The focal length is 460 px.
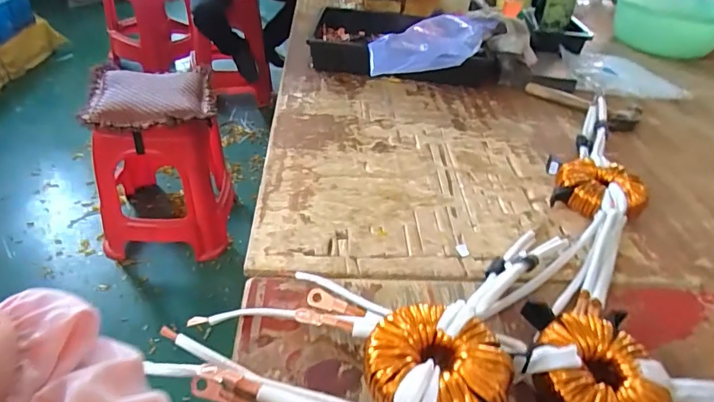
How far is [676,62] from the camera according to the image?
48.80 inches

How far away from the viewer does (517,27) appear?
0.963 m

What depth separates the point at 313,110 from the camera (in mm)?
809

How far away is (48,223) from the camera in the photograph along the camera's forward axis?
1.592 m

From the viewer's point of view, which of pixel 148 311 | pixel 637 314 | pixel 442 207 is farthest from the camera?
pixel 148 311

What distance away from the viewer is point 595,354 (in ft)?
1.369

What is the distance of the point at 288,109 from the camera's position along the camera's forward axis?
0.803 meters

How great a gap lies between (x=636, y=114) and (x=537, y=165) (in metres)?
0.319

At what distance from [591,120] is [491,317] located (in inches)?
19.66

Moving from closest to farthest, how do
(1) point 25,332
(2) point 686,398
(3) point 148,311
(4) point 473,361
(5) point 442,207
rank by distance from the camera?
1. (1) point 25,332
2. (4) point 473,361
3. (2) point 686,398
4. (5) point 442,207
5. (3) point 148,311

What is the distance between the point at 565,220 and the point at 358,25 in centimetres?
73.1

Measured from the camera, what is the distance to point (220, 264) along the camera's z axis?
5.120ft

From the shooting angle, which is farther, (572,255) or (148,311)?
(148,311)

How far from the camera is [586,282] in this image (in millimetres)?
511

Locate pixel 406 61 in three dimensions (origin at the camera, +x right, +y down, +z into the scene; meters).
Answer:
(0.089, -0.251, 0.826)

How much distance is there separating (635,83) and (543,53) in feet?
0.678

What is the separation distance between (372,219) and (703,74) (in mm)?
1123

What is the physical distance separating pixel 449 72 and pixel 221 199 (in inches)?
36.88

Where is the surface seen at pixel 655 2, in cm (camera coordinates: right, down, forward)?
(84.2, -55.9, 129.8)

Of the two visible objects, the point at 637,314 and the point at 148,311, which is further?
the point at 148,311

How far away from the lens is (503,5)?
4.180ft

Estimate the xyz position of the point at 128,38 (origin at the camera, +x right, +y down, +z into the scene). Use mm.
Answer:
(-1250, -887, 2512)

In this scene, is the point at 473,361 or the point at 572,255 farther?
the point at 572,255
